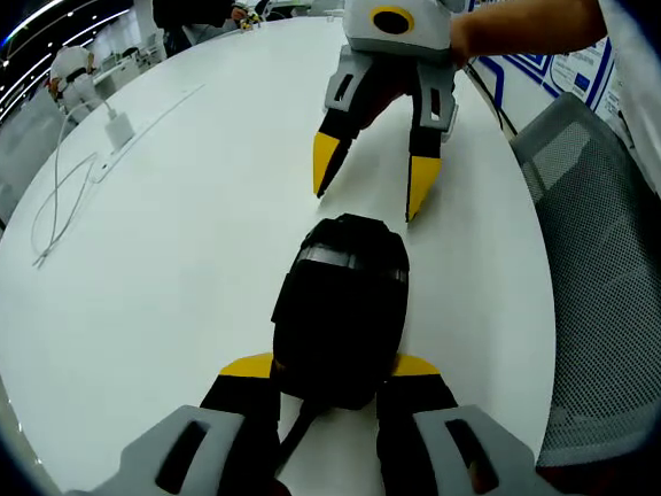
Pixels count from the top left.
Q1. the case, width
Give it in inches.
A1. 1.8 inches.

